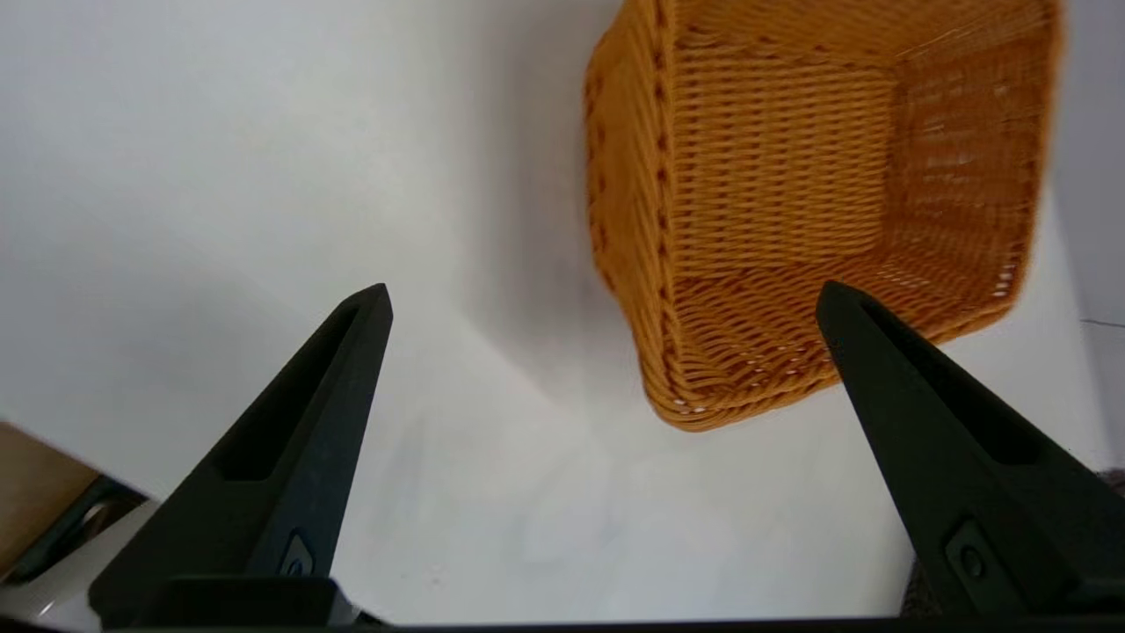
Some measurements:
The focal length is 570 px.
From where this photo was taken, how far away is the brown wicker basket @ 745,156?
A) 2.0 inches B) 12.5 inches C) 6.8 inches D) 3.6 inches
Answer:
B
